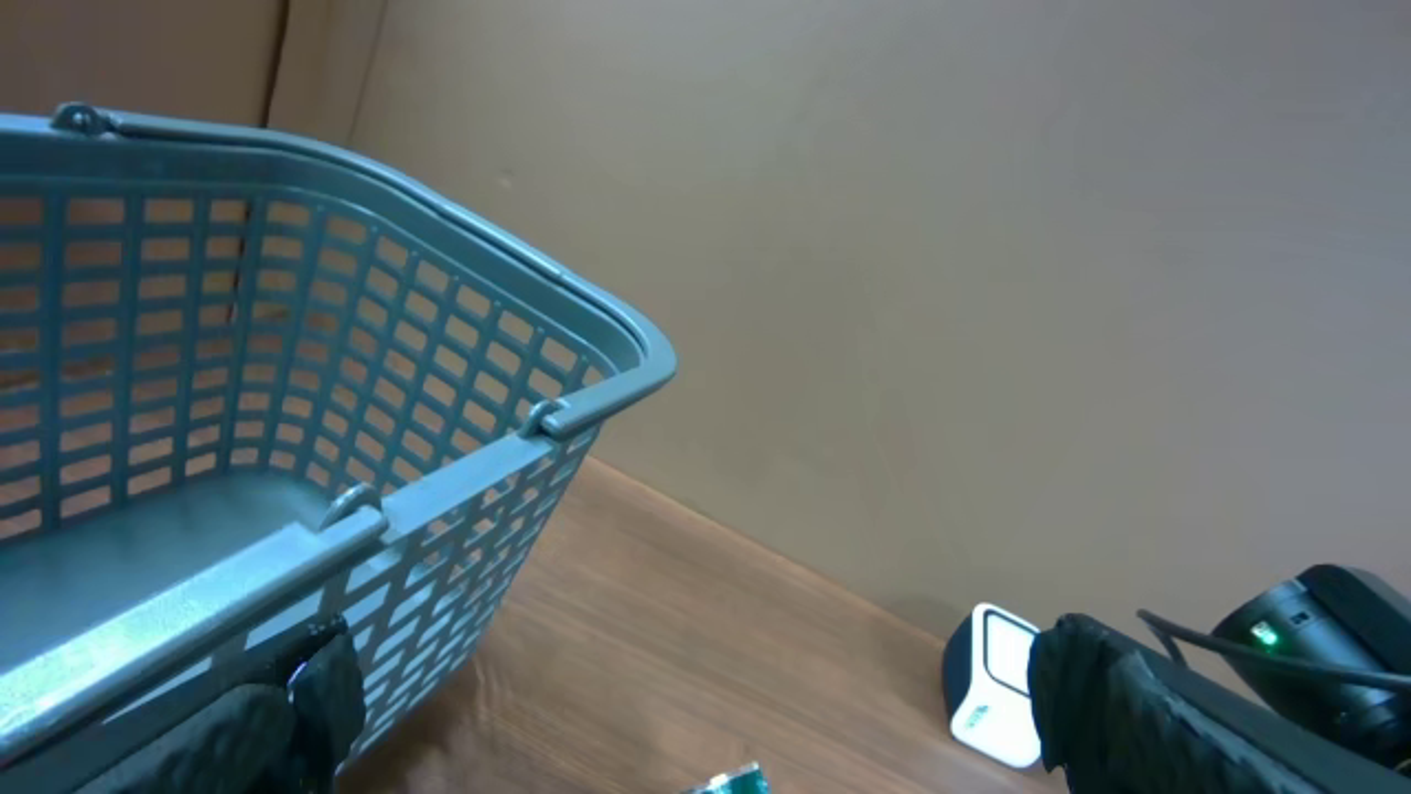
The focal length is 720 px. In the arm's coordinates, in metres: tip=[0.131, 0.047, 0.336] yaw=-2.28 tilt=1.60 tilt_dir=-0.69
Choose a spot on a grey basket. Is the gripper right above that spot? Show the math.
Grey basket: at (444, 265)
Spot straight below the gripper: below the picture
Error right in the picture ≈ -0.139 m
Error up in the picture ≈ 0.400 m
Picture right, in the arm's axes = (cos(yaw), sin(yaw)) = (cos(-2.28), sin(-2.28)) = (-0.651, -0.759)
Picture up, in the arm's axes = (-sin(yaw), cos(yaw)) = (0.759, -0.651)
Move = error right × picture right + error up × picture up = -0.139 × (-0.651, -0.759) + 0.400 × (0.759, -0.651) = (0.394, -0.155) m
Goal = tip + move = (0.131, 0.047) + (0.394, -0.155) = (0.525, -0.108) m
Distance to move = √(0.394² + (-0.155)²) = 0.423 m
Lined up (within 0.02 m)? 0.423 ≥ 0.02, so no
